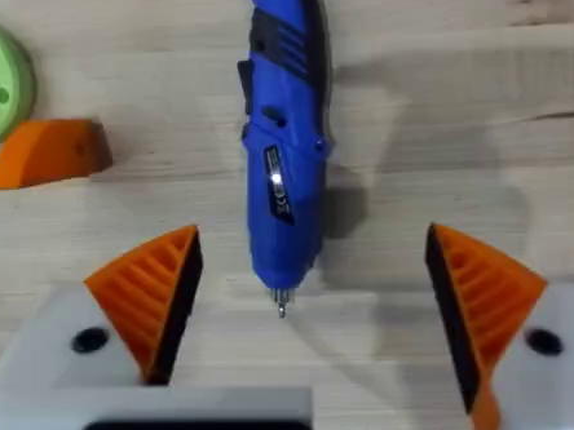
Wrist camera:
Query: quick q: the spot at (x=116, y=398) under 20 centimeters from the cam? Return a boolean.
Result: True
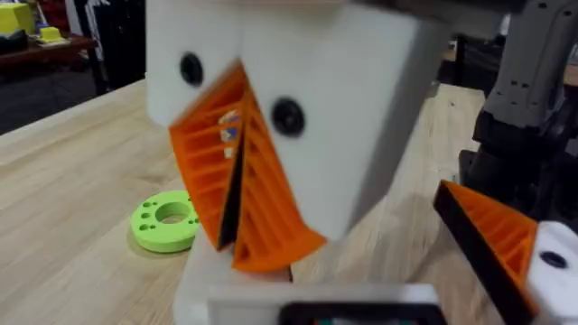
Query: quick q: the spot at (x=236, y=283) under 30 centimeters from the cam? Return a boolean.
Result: True
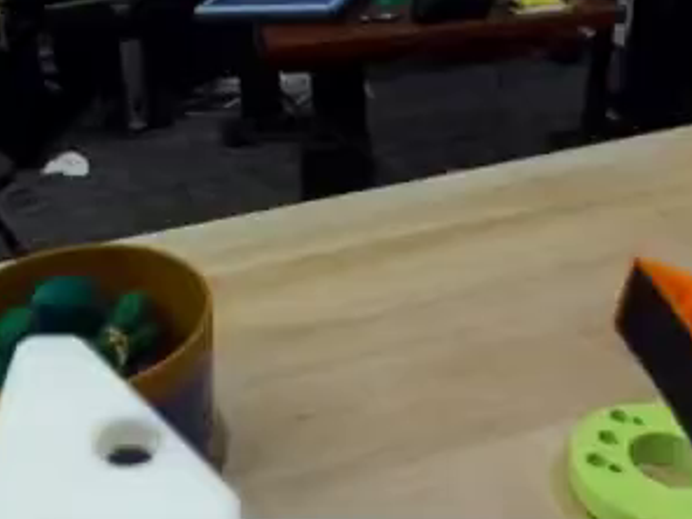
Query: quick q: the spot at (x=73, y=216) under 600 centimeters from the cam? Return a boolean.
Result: True
